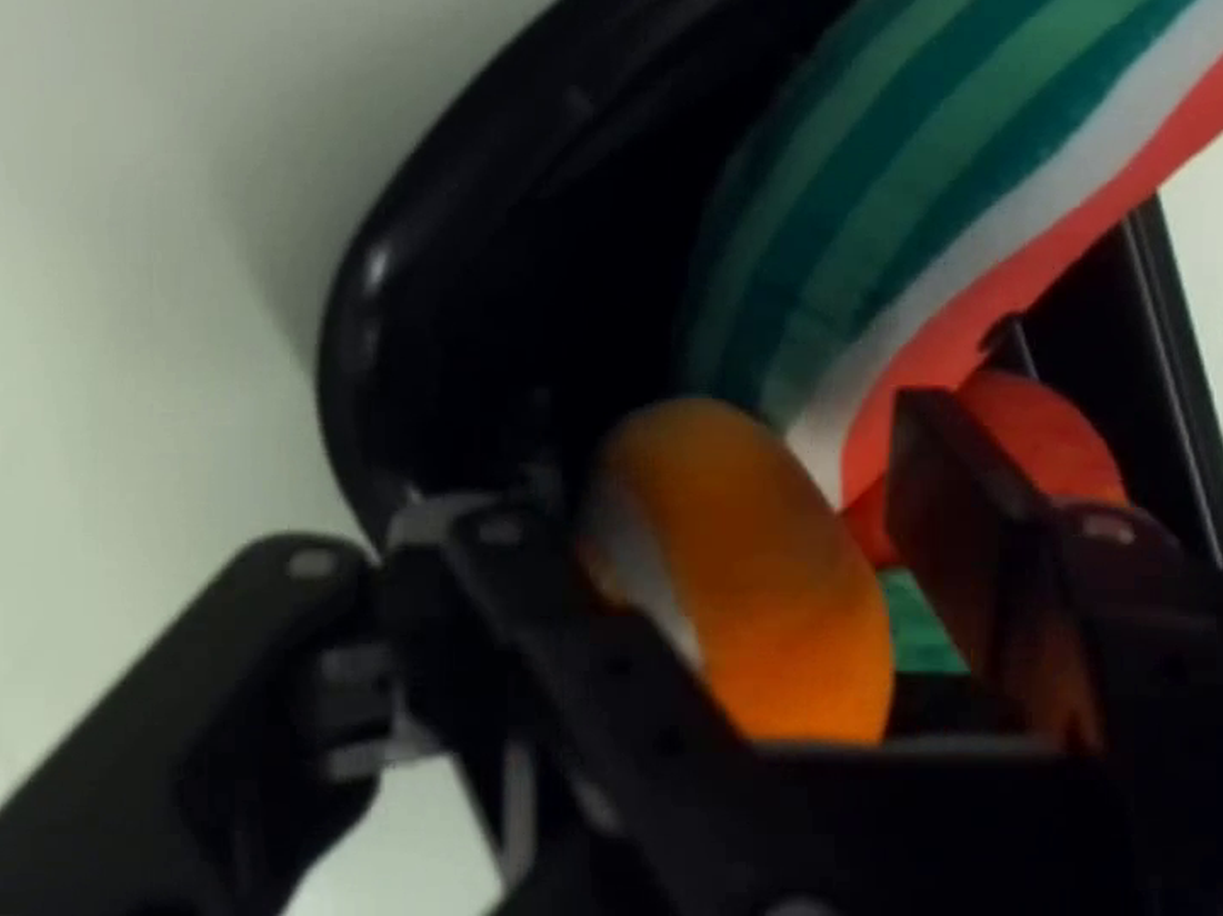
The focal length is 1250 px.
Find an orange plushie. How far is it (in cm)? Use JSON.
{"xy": [753, 559], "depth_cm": 15.2}
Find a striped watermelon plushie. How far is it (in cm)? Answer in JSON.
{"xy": [924, 91], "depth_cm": 15.7}
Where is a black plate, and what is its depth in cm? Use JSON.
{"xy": [377, 276], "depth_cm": 16.1}
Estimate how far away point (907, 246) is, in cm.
16.0
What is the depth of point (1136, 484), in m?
0.254
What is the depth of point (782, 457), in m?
0.164
